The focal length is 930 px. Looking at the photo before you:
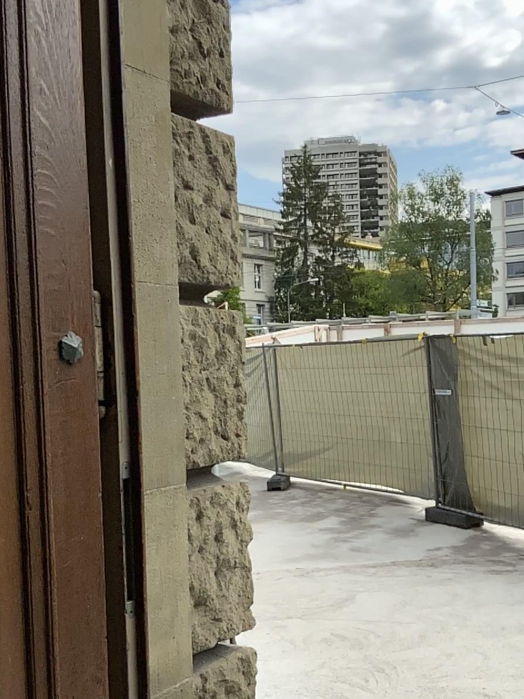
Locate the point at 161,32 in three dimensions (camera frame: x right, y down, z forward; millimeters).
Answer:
(-251, -798, 2437)

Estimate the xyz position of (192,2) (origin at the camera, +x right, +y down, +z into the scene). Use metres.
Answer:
(-0.19, -0.95, 2.66)

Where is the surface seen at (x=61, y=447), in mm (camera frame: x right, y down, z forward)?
(-377, 186, 1772)

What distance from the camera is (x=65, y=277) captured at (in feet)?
5.91

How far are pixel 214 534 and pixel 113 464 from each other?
0.75 metres

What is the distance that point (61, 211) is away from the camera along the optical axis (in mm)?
1797

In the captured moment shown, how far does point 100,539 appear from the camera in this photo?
73.2 inches

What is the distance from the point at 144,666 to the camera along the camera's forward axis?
201 cm

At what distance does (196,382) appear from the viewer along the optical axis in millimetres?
2518

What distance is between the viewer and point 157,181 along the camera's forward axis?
7.81 ft

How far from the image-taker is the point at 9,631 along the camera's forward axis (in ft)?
5.36

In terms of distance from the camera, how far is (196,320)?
2527mm

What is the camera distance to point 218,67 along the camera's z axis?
2.68 meters
